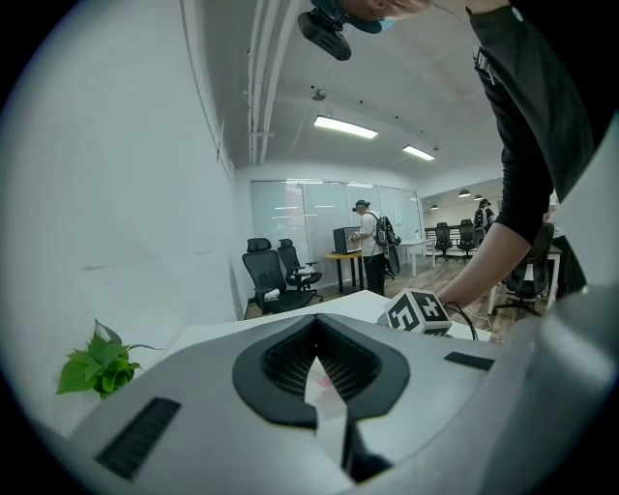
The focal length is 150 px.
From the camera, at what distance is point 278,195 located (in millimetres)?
2815

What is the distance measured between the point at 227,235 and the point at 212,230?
0.628m

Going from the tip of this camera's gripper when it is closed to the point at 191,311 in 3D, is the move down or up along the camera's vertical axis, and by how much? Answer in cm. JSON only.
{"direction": "down", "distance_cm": 28.5}

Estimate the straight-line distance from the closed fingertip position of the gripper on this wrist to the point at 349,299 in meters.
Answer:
0.649

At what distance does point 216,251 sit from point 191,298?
650 millimetres

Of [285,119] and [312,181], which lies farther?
[312,181]

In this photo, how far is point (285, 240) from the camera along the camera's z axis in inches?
105.00

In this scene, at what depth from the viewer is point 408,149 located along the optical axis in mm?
2593

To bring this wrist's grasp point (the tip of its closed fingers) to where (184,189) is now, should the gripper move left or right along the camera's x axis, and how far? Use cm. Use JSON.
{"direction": "left", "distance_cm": 71.9}

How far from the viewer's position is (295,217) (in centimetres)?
296.1

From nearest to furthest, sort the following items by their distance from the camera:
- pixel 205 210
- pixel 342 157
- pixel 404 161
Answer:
1. pixel 205 210
2. pixel 342 157
3. pixel 404 161

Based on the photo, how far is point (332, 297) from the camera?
2.598m

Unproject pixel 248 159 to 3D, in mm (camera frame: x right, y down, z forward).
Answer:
(-1281, -1743, 2536)

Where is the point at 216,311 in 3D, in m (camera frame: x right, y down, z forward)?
(-0.716, 0.496, 0.920)

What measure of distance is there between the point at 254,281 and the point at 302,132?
302.7 cm

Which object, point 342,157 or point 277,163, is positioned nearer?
point 277,163

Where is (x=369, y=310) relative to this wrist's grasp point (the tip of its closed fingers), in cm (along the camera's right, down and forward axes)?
(23.7, 22.3, 45.3)

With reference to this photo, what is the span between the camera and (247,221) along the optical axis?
255.5 centimetres

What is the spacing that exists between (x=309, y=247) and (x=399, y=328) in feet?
9.533

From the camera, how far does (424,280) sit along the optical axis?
254.9 cm

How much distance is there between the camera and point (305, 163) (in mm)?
2978

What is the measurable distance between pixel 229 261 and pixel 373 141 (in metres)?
4.174

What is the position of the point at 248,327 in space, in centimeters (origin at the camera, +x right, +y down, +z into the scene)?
(-25.2, 32.2, 50.4)

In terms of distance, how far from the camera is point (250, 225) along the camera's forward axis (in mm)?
2583

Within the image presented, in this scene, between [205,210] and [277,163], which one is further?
[277,163]

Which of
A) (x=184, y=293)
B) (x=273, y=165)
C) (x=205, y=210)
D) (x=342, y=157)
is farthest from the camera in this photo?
(x=342, y=157)

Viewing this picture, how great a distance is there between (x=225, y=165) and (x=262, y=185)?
1044 mm
